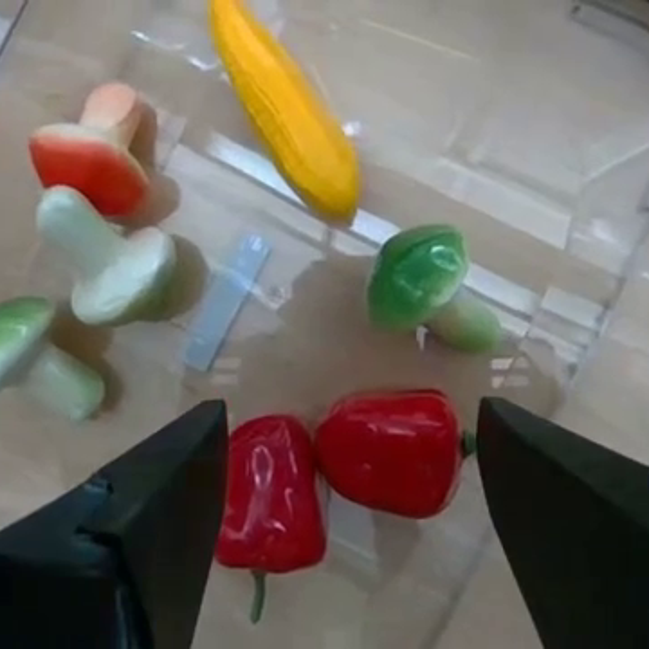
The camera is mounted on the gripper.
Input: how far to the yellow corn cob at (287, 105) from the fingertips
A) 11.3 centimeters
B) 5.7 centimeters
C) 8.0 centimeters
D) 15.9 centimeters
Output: C
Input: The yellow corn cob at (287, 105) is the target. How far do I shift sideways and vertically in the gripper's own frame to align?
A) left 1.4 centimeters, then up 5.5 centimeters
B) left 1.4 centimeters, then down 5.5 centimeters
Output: A
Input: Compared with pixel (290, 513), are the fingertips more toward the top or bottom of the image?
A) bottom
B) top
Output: B
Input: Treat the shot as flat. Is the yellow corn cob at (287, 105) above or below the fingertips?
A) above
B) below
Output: A
